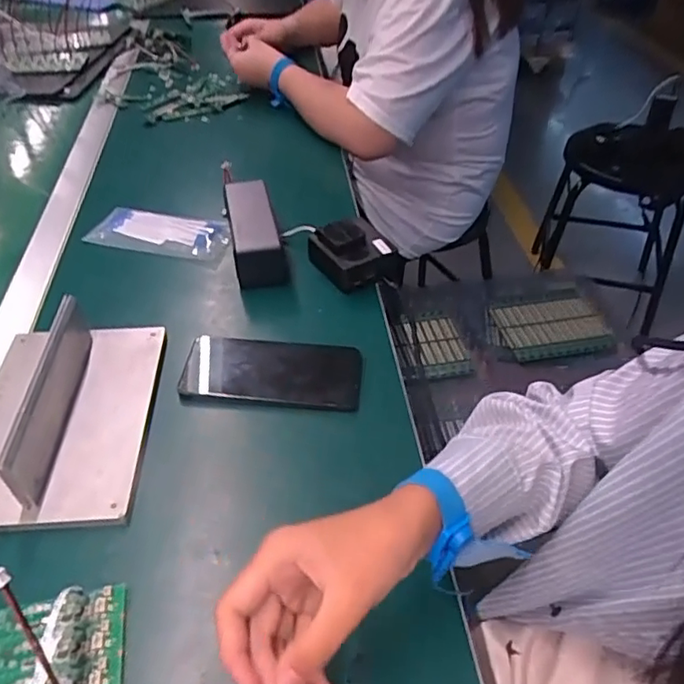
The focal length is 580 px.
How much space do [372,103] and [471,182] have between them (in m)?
0.327

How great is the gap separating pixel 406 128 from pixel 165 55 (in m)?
0.465

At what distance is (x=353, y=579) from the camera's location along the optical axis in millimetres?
288

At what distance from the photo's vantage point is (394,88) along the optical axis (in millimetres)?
756

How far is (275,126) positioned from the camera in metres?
0.841

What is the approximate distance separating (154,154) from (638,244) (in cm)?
141.6

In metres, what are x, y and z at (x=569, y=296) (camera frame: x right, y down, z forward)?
(0.445, -0.088, 1.138)

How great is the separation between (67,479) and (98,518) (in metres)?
0.046

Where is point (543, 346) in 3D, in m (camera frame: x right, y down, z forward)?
(0.357, 0.008, 1.031)

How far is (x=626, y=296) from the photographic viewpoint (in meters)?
1.402

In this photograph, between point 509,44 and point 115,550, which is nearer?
point 115,550

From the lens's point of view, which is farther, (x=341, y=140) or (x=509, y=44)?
(x=509, y=44)

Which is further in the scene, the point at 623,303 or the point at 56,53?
the point at 623,303

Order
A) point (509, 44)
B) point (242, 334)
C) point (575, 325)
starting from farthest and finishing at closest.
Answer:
point (575, 325), point (509, 44), point (242, 334)

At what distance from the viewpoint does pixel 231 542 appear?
1.360ft

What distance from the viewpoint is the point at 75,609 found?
1.220 feet

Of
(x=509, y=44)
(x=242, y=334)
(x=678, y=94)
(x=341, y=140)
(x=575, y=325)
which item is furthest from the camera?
(x=678, y=94)

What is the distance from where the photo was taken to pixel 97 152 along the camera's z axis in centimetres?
85.5

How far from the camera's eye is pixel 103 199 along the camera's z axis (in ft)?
2.701

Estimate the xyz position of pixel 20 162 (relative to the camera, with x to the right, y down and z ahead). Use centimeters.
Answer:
(-94.0, -52.6, 170.4)

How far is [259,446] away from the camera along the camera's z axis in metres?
0.477

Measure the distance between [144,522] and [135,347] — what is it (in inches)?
6.76

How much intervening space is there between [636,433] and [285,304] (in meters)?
0.348
